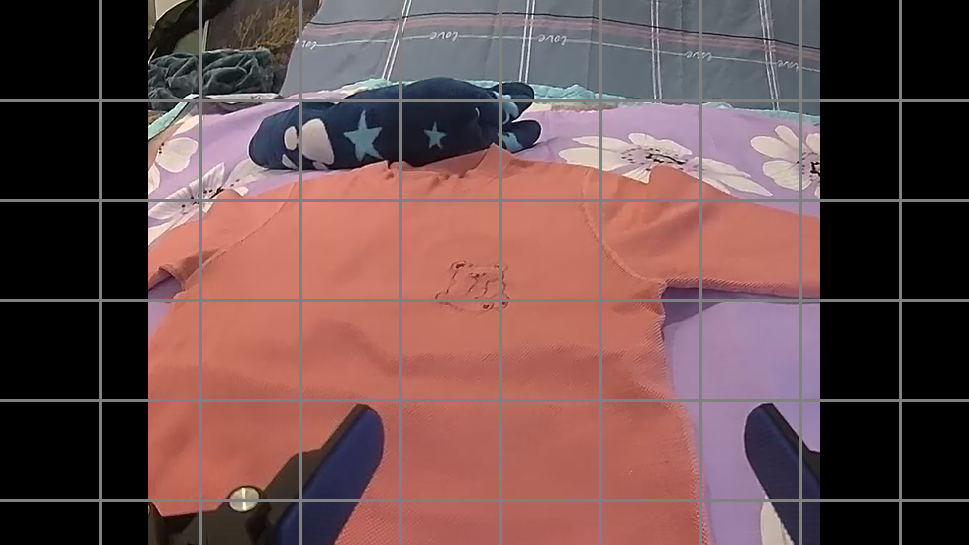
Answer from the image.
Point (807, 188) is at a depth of fifty centimetres.
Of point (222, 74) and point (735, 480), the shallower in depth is point (735, 480).
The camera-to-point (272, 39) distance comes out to one hundred six centimetres.
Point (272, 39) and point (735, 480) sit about one hundred forty-one centimetres from each other.
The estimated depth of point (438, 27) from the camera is ninety-four centimetres.
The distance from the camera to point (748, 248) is thirty centimetres.
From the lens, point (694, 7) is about eighty-eight centimetres away.
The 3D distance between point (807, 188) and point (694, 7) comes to sixty-nine centimetres.
